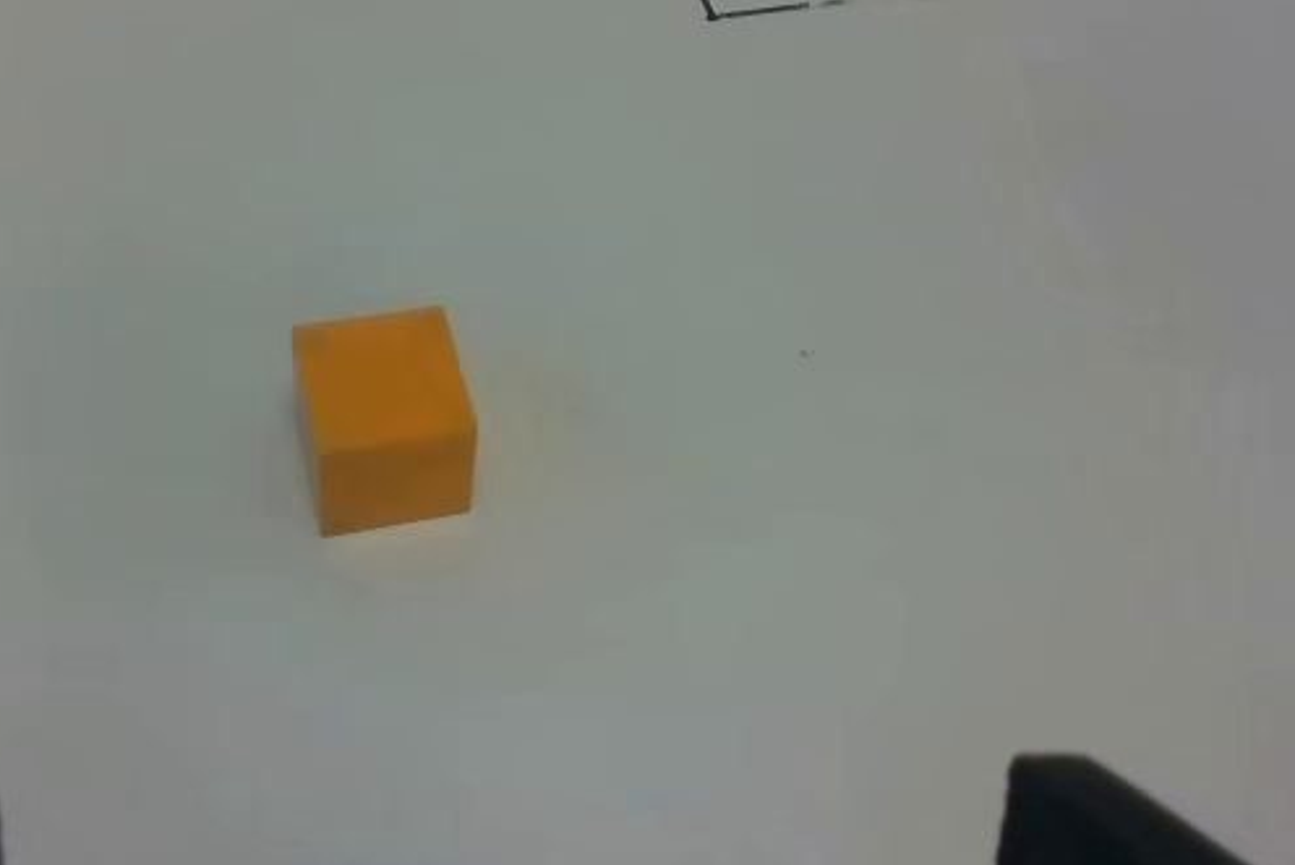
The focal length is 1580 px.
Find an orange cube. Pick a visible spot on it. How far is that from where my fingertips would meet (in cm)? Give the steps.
Where the fingertips would meet: at (517, 809), depth: about 12.4 cm
Orange cube: at (382, 385), depth: about 38.8 cm
Ahead = object depth - fingertip depth = 38.8 - 12.4 = 26.4 cm
Right of the fingertips: about -2.6 cm
Down from the fingertips: about -3.9 cm
Straight-line distance = sqrt(ahead^2 + right^2 + down^2) = sqrt(26.4^2 + (-2.6)^2 + (-3.9)^2) = 26.8 cm
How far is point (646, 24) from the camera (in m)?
0.535
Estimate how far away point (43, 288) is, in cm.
45.3
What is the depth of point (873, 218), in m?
0.483
